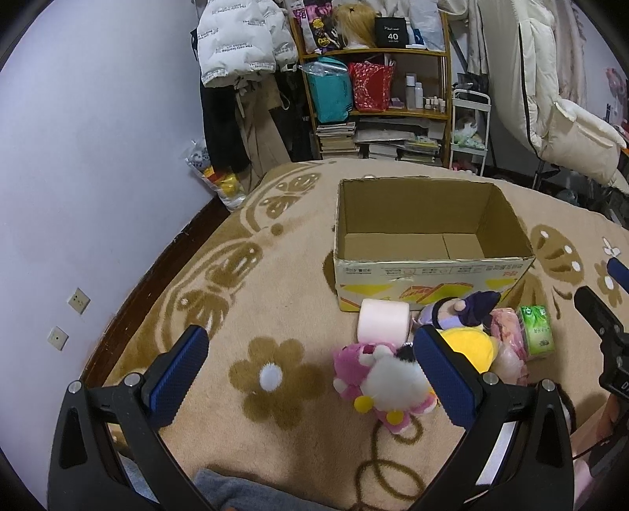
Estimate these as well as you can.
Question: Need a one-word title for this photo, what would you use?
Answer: Bedroom

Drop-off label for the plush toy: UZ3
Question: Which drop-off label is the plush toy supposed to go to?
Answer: Label UZ3

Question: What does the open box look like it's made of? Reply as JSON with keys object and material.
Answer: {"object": "open box", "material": "cardboard"}

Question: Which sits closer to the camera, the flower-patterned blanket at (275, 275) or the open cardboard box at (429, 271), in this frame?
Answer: open cardboard box

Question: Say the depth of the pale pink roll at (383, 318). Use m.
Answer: 0.230

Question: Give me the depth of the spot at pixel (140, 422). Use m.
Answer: 0.042

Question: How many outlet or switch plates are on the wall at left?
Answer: There are two plates on the left wall.

